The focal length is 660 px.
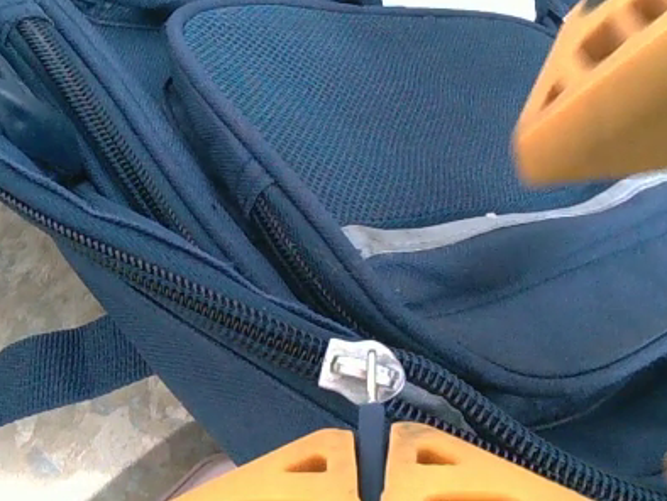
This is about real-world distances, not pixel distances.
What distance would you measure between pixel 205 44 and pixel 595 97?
10.0cm

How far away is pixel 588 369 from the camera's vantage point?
0.15 meters

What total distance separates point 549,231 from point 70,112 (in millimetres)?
127

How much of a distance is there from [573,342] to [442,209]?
4.6cm

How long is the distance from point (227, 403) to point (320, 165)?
61 millimetres

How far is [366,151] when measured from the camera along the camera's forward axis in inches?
6.90

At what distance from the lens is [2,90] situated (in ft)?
0.50

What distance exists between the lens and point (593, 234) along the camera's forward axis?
0.613 feet

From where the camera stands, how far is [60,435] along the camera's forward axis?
0.22 meters

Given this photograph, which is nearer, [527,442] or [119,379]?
[527,442]

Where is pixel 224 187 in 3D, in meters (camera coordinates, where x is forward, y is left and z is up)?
(0.156, 0.025, 0.015)

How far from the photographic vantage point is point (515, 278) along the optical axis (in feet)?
0.54

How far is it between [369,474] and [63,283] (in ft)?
0.62

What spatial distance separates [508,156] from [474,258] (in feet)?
0.16

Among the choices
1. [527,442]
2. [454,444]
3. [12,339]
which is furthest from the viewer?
[12,339]

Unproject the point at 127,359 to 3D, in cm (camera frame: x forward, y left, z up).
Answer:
(23.2, 7.0, -3.7)

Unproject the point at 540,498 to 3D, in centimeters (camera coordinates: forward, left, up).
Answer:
(7.0, -2.2, -2.6)

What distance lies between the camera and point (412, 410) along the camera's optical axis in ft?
0.39

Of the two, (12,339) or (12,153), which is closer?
(12,153)

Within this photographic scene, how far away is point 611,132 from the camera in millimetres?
141

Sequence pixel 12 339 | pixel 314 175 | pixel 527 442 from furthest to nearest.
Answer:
pixel 12 339
pixel 314 175
pixel 527 442

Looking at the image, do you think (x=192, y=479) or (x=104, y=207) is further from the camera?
(x=192, y=479)

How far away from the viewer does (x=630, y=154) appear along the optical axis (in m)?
0.15
